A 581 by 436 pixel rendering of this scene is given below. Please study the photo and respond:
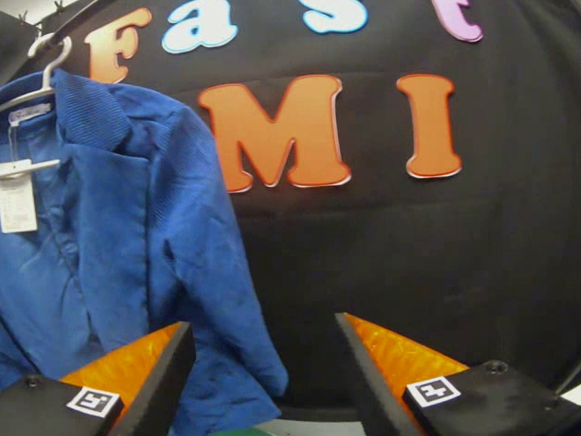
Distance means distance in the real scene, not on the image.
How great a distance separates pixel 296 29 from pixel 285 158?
0.44 m

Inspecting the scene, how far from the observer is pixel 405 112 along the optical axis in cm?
72.1

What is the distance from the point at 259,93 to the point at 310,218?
0.41 meters

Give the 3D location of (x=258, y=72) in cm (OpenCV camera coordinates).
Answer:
(-8.0, -45.4, 72.6)

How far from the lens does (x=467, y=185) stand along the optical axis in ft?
2.44

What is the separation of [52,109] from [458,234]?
0.96 meters

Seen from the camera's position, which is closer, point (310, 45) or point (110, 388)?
point (110, 388)

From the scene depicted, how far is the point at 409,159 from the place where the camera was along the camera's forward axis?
0.75 m

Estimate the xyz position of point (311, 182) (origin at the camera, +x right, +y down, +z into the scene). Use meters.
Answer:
(0.057, -0.107, 0.778)

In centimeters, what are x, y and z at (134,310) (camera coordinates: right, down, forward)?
(-17.8, 12.7, 29.9)

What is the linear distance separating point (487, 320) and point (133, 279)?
3.501 ft

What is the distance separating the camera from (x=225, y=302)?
344 mm

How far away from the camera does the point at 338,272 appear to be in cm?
83.6

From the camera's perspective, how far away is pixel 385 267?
0.82m

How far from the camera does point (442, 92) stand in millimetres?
695

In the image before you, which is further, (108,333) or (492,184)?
(492,184)

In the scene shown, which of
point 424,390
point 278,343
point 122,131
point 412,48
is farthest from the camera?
point 278,343

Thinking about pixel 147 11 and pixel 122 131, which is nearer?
pixel 122 131

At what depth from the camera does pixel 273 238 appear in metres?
0.83

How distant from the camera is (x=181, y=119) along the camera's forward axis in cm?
30.8

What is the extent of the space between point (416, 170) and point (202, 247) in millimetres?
642

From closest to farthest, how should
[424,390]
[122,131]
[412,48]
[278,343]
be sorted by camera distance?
1. [424,390]
2. [122,131]
3. [412,48]
4. [278,343]

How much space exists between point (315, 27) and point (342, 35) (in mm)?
85
